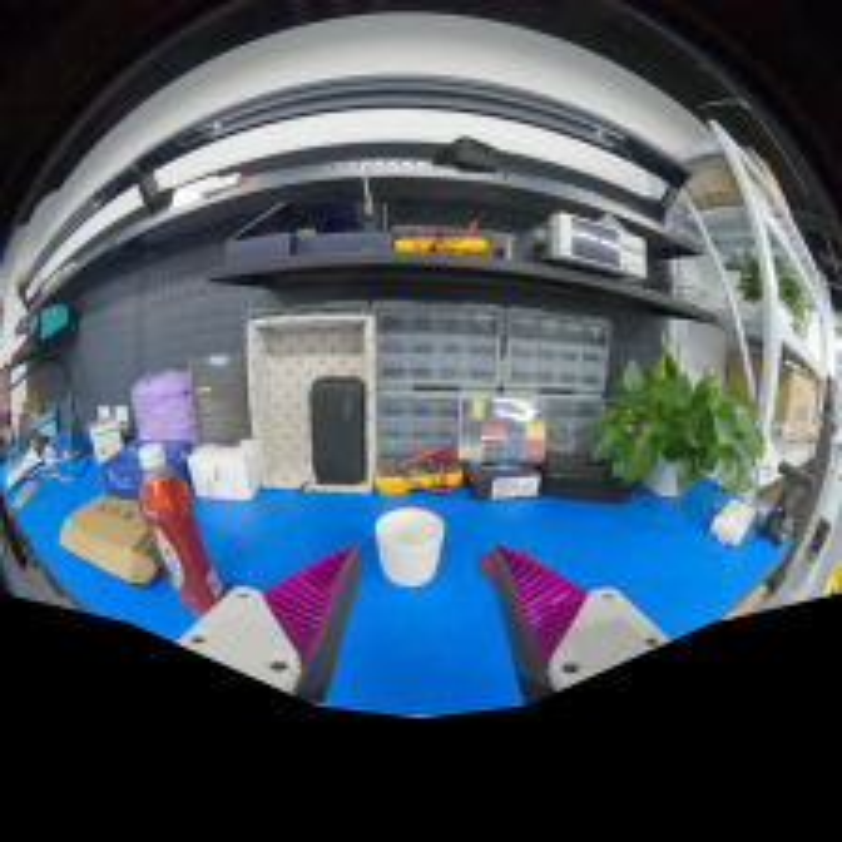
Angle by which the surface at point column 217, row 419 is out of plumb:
3 deg
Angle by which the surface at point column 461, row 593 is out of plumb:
90 deg
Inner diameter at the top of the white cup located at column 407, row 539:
0.078 metres
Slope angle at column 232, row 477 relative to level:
89 deg
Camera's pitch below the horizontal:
16 deg
